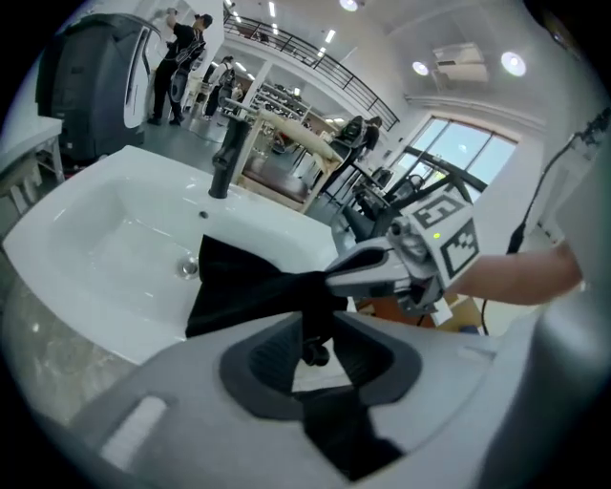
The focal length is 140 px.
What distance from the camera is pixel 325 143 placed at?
0.486 metres

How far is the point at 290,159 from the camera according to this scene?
3172mm

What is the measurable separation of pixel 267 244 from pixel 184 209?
0.211m

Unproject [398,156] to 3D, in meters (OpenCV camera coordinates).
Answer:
(3.211, -3.214, 4.411)

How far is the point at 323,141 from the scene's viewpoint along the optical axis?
1.572 feet

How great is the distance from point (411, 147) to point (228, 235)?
20.638 ft

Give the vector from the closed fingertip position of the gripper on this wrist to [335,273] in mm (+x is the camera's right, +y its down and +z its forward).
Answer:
(23, -13, 75)

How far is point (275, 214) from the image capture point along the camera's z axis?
1.250ft

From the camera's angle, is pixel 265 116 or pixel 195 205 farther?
pixel 265 116

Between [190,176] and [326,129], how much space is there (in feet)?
18.631

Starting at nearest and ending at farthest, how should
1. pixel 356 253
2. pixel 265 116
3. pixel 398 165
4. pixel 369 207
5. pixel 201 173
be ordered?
1. pixel 356 253
2. pixel 201 173
3. pixel 265 116
4. pixel 369 207
5. pixel 398 165

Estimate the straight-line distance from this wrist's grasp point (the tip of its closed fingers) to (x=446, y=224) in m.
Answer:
0.156

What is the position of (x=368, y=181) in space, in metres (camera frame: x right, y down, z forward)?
(0.959, -1.022, 2.233)

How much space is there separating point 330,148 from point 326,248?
1.311 ft

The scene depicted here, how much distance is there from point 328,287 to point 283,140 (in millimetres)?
3820

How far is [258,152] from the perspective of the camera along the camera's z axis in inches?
91.01

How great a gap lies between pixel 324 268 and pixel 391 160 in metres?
6.073

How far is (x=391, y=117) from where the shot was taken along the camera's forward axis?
4138 millimetres

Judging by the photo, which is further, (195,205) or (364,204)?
(364,204)

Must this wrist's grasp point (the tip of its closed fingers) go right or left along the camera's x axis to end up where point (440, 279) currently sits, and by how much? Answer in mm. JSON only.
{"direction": "right", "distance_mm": 126}

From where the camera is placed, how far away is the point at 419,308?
0.477 feet

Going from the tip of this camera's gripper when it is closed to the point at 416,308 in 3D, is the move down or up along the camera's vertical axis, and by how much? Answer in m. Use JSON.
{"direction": "down", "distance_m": 0.028}

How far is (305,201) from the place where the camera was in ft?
2.273

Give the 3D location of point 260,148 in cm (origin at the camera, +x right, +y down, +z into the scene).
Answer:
(-101.8, -185.2, 245.2)

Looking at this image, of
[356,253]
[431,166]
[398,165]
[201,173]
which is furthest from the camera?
[398,165]

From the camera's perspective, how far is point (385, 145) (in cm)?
477.0

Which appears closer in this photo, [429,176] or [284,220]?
[284,220]
